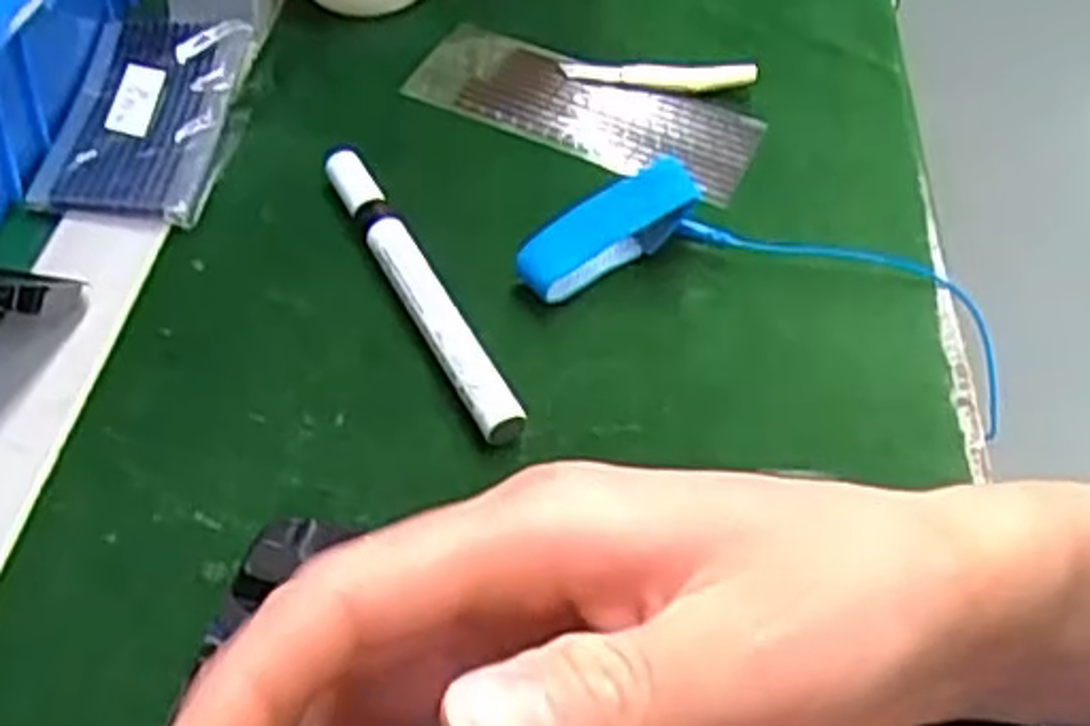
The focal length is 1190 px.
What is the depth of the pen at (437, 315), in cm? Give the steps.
Opposite edges: (335, 149), (513, 439)
Physical span across the view ≈ 12.2 cm
Span in the image = √((513 − 335)² + (439 − 149)²) = 340 px
Distance from the camera = focal length × physical span ÷ span in the image = 1190 × 12.2 ÷ 340 = 42.7 cm
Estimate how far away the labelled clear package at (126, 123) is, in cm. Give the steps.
Opposite edges: (27, 205), (251, 26)
Physical span across the view ≈ 11.4 cm
Span in the image = √((251 − 27)² + (205 − 26)²) = 287 px
Distance from the camera = focal length × physical span ÷ span in the image = 1190 × 11.4 ÷ 287 = 47.3 cm
